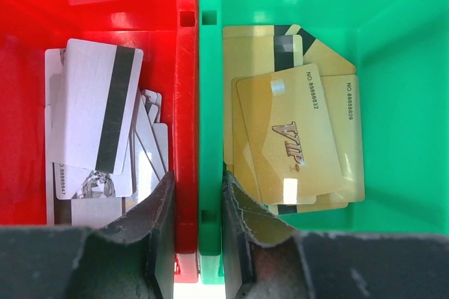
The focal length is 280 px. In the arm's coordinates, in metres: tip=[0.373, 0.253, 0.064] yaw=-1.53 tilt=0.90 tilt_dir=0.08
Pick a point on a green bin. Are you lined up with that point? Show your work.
Green bin: pixel (400, 31)
Where the gripper would land, going straight down: (199, 176)
Error right in the picture ≈ 0.111 m
Error up in the picture ≈ 0.080 m
Picture right, in the arm's axes = (cos(yaw), sin(yaw)) = (cos(-1.53), sin(-1.53)) = (0.041, -0.999)
Picture up, in the arm's axes = (-sin(yaw), cos(yaw)) = (0.999, 0.041)
Move = error right · picture right + error up · picture up = 0.111 · (0.041, -0.999) + 0.080 · (0.999, 0.041) = (0.084, -0.108) m
Goal = tip + move = (0.373, 0.253) + (0.084, -0.108) = (0.457, 0.145) m
Length of the move = √(0.084² + (-0.108)²) = 0.137 m
Lined up (within 0.02 m)? 0.137 ≥ 0.02, so no
